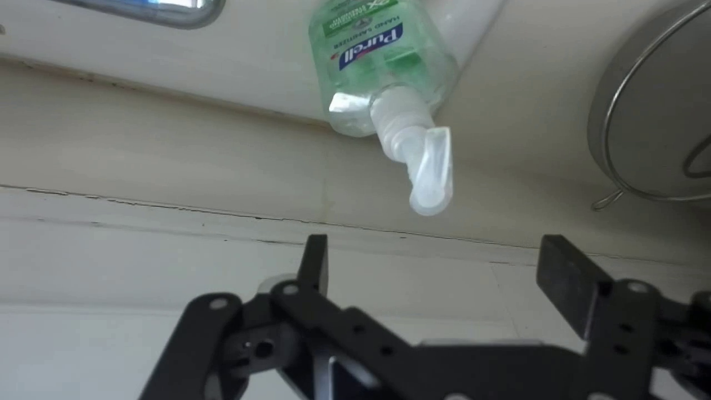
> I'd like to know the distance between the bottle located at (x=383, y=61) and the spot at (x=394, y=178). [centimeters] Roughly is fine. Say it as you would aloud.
Fifteen centimetres
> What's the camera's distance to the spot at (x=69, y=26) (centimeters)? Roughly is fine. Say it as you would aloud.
Twenty-five centimetres
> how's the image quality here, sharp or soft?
It's a bit soft and hazy, but the main objects are still easy to make out.
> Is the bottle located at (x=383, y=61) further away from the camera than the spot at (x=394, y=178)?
Nope
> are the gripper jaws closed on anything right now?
No, they're open and empty.
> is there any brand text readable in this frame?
Yes, the label reads Purell.
